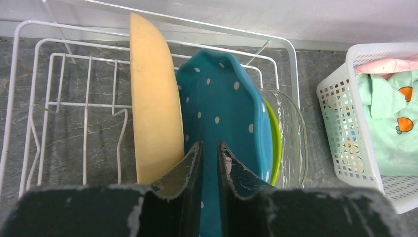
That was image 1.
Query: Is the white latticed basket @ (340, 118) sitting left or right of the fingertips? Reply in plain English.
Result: Right.
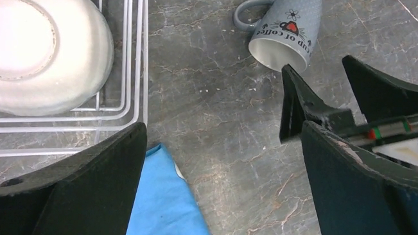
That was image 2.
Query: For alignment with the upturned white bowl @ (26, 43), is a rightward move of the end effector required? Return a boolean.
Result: False
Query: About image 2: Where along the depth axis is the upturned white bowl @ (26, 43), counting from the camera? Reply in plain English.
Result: It's roughly 7.1 in from the lens.
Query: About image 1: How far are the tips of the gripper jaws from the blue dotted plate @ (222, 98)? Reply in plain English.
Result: Estimated at 2.1 in.
